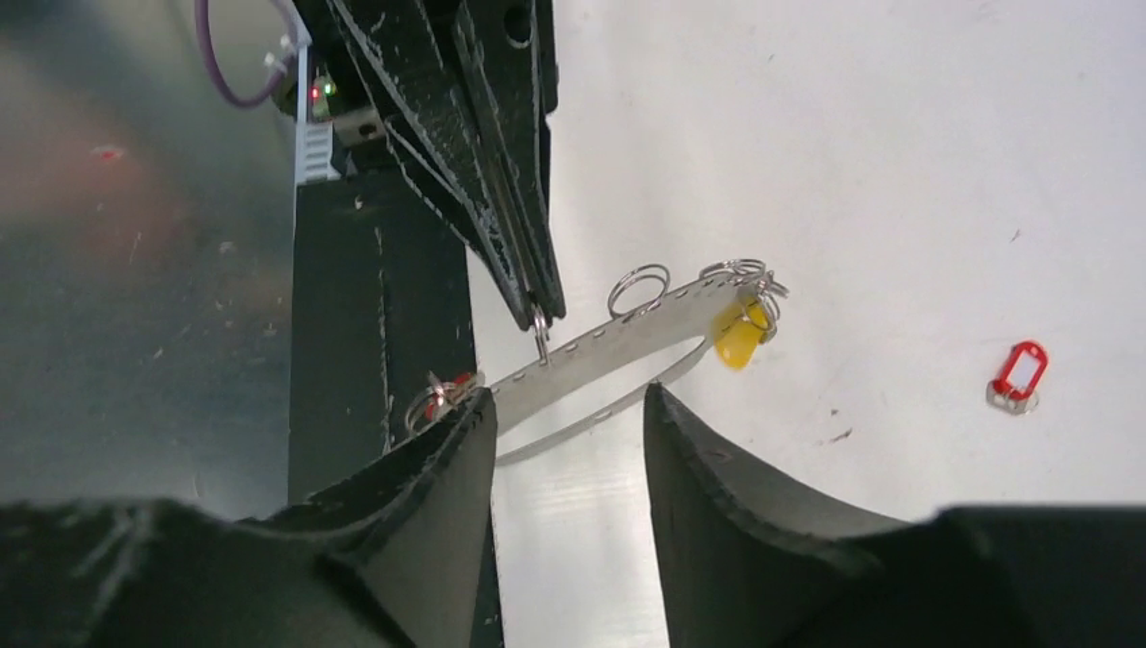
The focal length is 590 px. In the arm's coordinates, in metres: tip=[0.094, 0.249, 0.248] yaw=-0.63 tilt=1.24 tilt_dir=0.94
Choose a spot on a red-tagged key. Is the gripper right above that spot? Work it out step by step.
Red-tagged key: at (1012, 397)
Spot straight below the gripper: (579, 488)
Error right in the picture ≈ 0.286 m
Error up in the picture ≈ 0.055 m
Picture right, in the arm's axes = (cos(yaw), sin(yaw)) = (cos(-0.63), sin(-0.63)) = (0.808, -0.589)
Picture up, in the arm's axes = (-sin(yaw), cos(yaw)) = (0.589, 0.808)
Move = error right · picture right + error up · picture up = 0.286 · (0.808, -0.589) + 0.055 · (0.589, 0.808) = (0.263, -0.124) m
New position = tip + move = (0.094, 0.249) + (0.263, -0.124) = (0.357, 0.125) m
Length of the move = √(0.263² + (-0.124)²) = 0.291 m
Lined up (within 0.02 m)? 0.291 ≥ 0.02, so no
